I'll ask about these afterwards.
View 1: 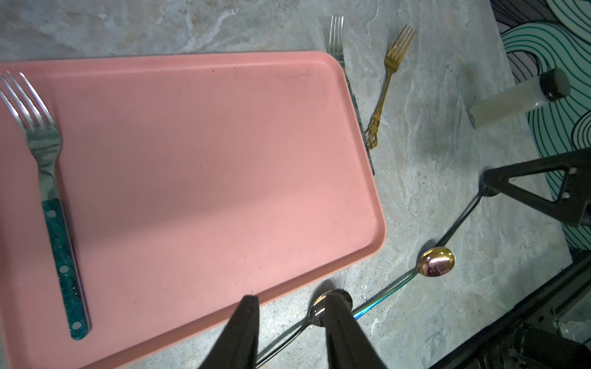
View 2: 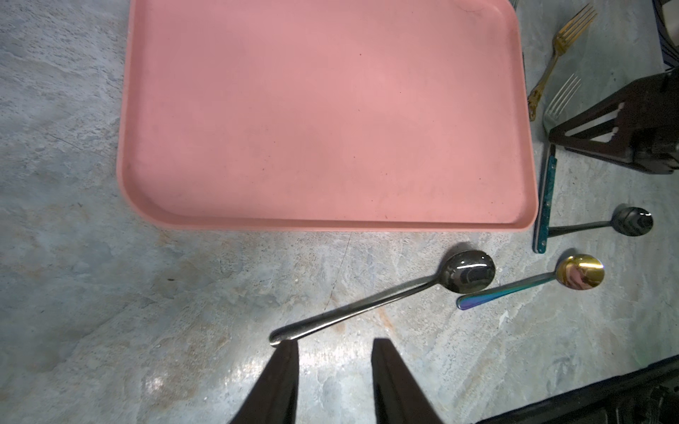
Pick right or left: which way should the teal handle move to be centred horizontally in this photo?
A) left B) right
A
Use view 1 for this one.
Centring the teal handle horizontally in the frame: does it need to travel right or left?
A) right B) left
A
